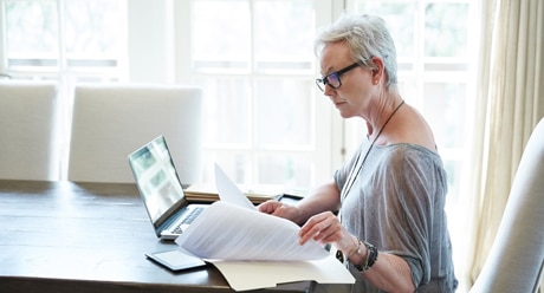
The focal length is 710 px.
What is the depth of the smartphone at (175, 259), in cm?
153.6
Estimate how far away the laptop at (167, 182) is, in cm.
188.5
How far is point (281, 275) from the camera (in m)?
1.469
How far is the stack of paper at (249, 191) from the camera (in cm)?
211.6
